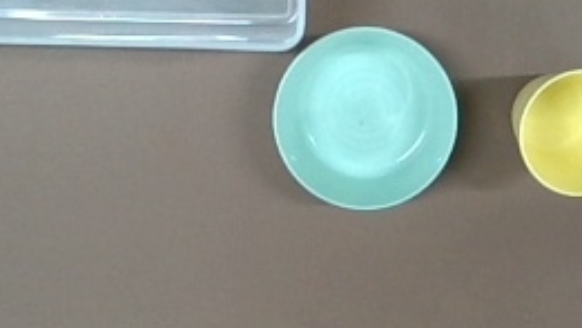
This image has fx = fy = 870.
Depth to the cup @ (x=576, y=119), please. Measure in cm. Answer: ~60.0 cm.
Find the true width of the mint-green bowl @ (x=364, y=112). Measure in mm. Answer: ~123 mm.
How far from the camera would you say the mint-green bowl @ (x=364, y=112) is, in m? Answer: ~0.605 m.
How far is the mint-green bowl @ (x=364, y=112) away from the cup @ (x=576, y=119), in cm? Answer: ~14.7 cm.
